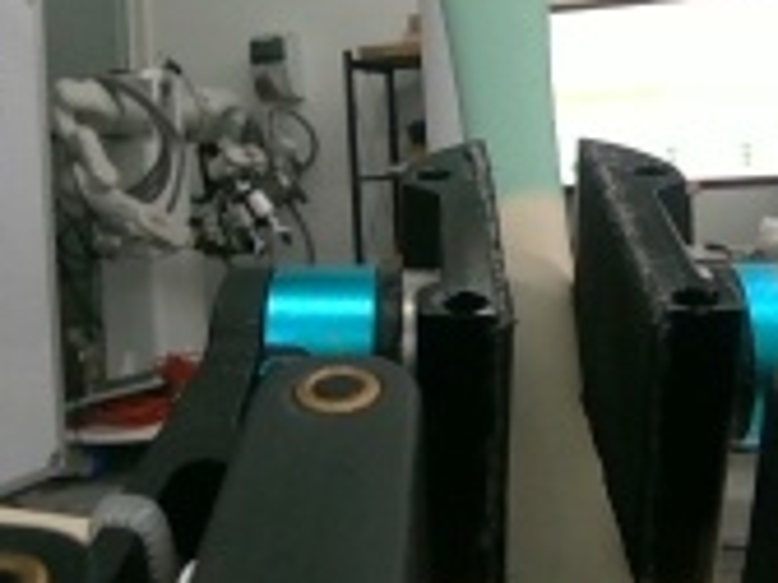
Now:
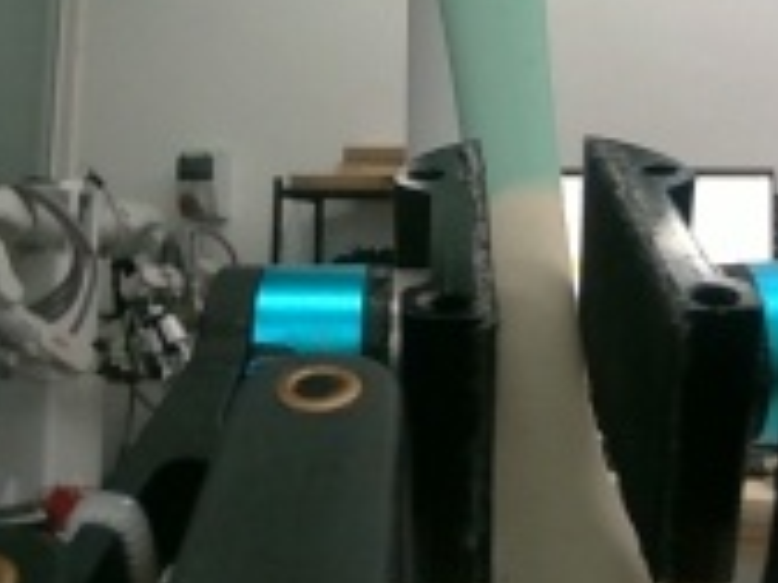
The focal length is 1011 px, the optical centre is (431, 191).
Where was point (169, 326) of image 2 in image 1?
[256, 200]
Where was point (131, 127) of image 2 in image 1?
[202, 8]
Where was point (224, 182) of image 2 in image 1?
[296, 62]
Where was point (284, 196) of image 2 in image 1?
[355, 68]
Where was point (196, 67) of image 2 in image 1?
out of view
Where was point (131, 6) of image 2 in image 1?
out of view
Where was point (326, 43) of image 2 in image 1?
out of view
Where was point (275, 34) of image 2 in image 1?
out of view
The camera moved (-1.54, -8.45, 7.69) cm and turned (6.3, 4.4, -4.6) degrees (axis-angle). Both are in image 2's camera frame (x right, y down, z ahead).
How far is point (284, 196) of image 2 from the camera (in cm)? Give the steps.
In image 1: (355, 68)
Lens distortion: small
With the camera's turn undone = (355, 68) rotated by (-6.3, -4.4, 4.6) degrees = (283, 170)
Disparity in y = 170 − 196 = -26 px
Pixels from centre = 170 − 191 = -21 px
Depth = (focal length × move down − pixels from centre × move ahead) / disparity = (1011 × (-8.45) − (-21) × 7.69) / (-26) = (-8542.95 − (-161.49)) / (-26) = -8381.46 / (-26) = 322.4 cm
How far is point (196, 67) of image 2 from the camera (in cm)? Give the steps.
In image 1: out of view, so can't triangulate
Depth by eye ≈ 354.2 cm
